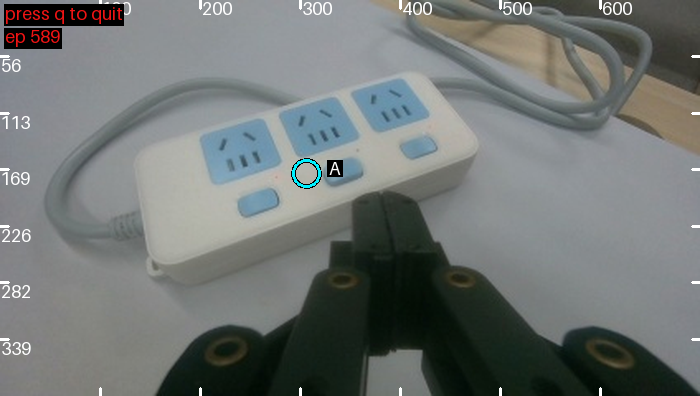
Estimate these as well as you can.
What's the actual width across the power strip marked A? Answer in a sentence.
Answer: My estimate is 7.4 cm.
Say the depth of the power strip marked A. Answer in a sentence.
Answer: The power strip marked A sits about 17.4 cm away.
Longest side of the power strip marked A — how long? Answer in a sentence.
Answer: My estimate is 16.7 cm.
